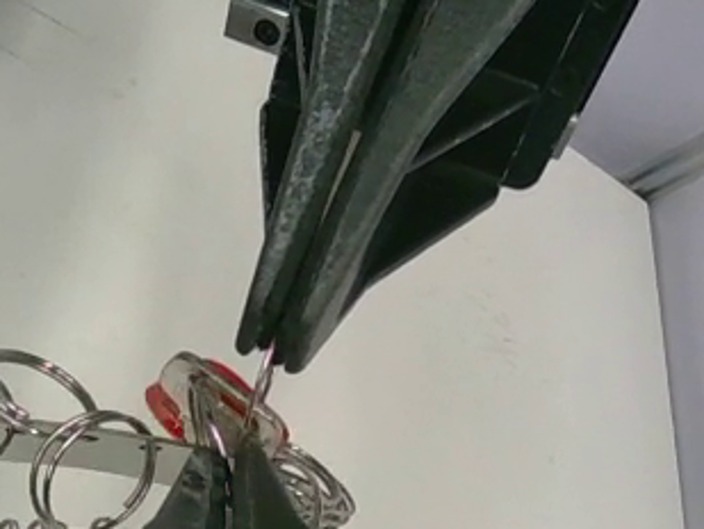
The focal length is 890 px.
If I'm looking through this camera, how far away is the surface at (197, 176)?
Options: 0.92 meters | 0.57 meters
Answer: 0.57 meters
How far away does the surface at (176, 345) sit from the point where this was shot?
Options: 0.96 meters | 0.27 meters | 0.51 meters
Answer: 0.51 meters
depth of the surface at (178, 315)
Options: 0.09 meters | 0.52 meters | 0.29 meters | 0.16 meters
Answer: 0.52 meters
